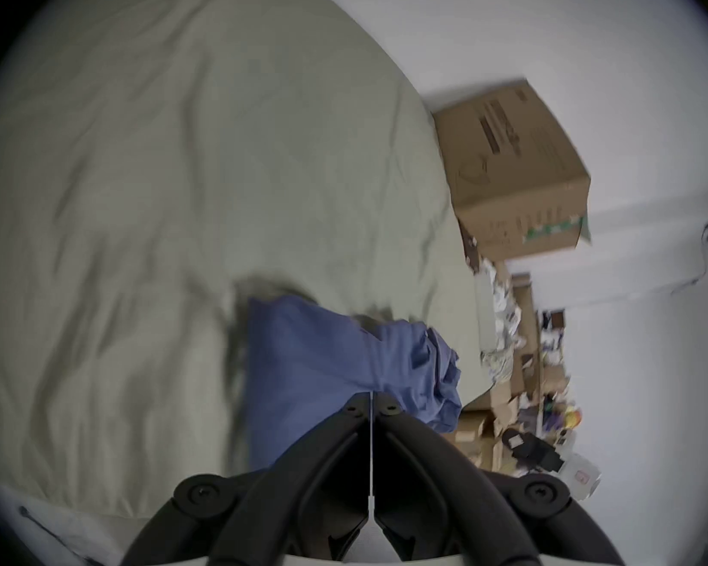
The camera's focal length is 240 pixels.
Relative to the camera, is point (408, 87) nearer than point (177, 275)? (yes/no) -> No.
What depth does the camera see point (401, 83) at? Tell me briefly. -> 593 mm.
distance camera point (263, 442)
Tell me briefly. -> Close to 141 mm.
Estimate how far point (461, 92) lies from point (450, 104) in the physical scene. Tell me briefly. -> roughly 84 mm
